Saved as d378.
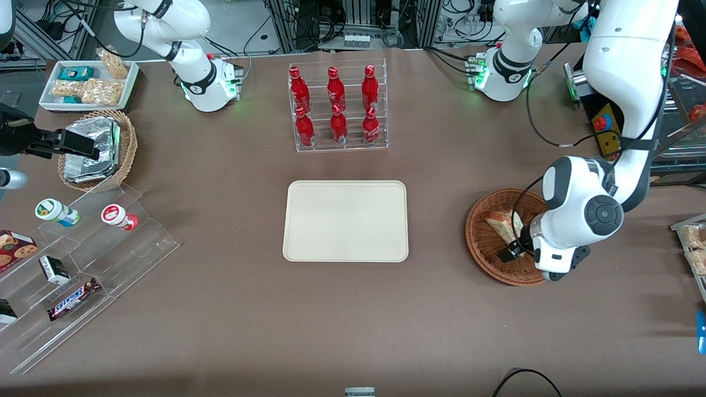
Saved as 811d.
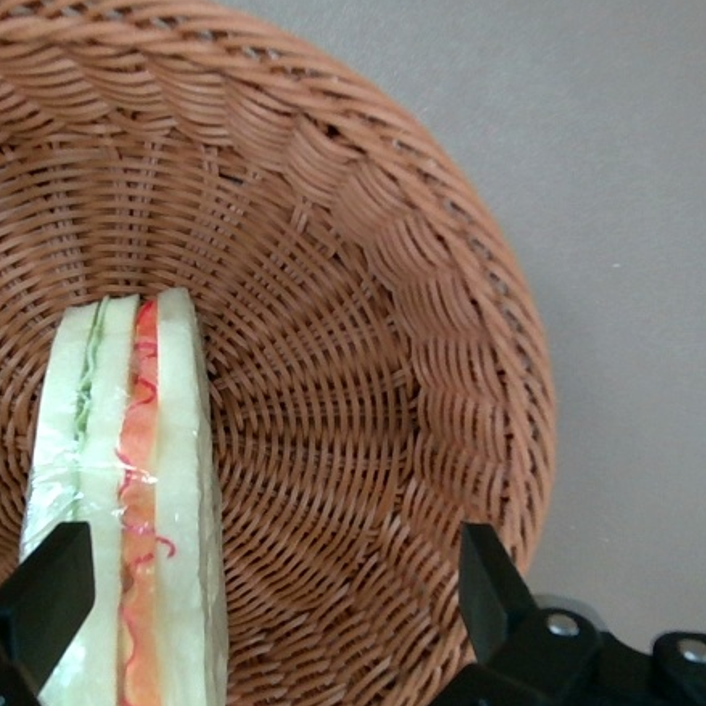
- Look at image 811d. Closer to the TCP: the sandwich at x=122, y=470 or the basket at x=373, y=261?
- The sandwich.
